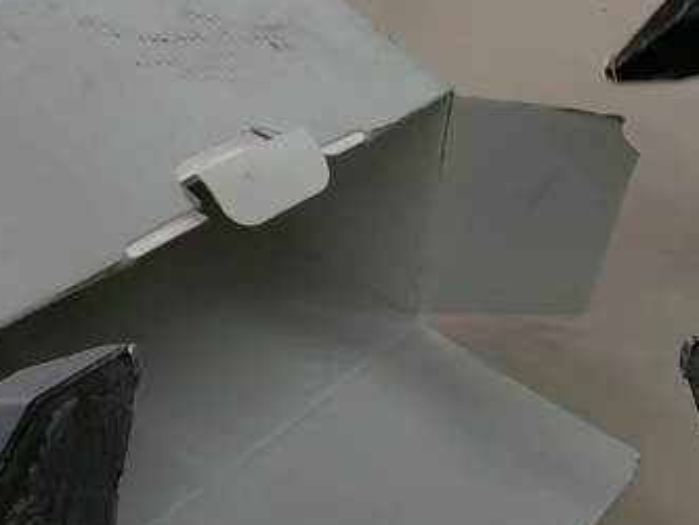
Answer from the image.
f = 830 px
Need depth of point (328, 139) from the camera.
0.200 m
Point (34, 3) is how far from the camera?
0.206 m
Please tell me the depth of point (496, 141) as seen from the camera.
0.240 m
What distance separates point (215, 519) from the camera?
0.206 m
Quick one: depth of point (57, 150)?
0.174 m
